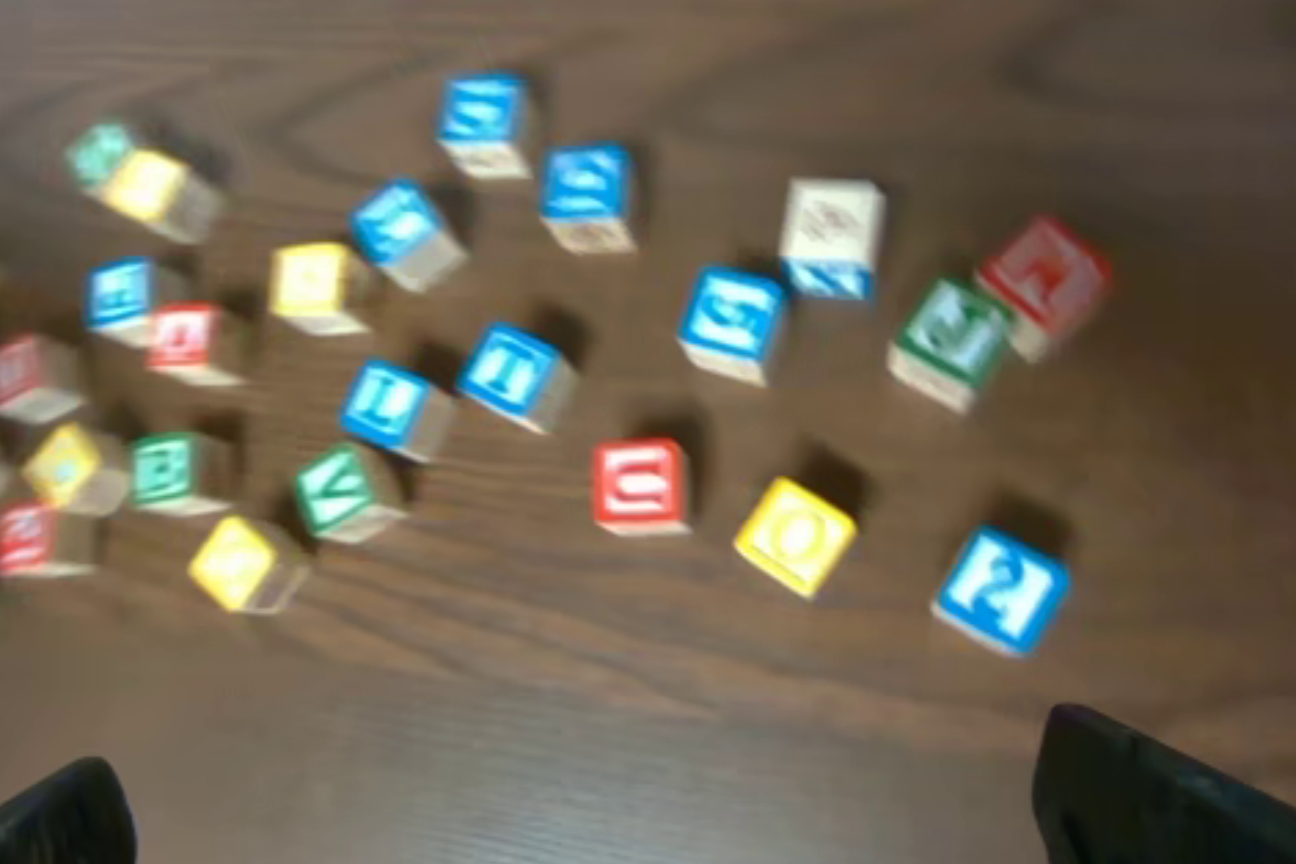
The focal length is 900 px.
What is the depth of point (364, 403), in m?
0.36
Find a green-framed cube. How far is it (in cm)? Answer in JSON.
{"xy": [185, 474], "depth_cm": 38.3}
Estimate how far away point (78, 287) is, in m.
0.46
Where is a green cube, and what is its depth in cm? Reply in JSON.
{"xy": [350, 499], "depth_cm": 35.6}
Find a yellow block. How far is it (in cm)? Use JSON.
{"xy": [796, 532], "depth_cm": 30.3}
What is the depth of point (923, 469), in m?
0.32
